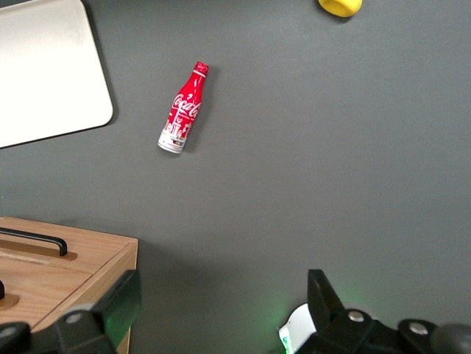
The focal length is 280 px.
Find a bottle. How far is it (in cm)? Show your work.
Pixel: (187, 102)
Edges: (168, 150), (203, 63)
Size in the image = sqrt((203 - 168)**2 + (150 - 63)**2) = 94 px
True size ~ 18.5 cm
Depth = focal length * true size / size in the image = 280 * 18.5 / 94 = 55.1 cm
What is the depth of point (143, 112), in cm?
61.4
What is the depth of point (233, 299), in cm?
68.8
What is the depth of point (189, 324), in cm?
70.6
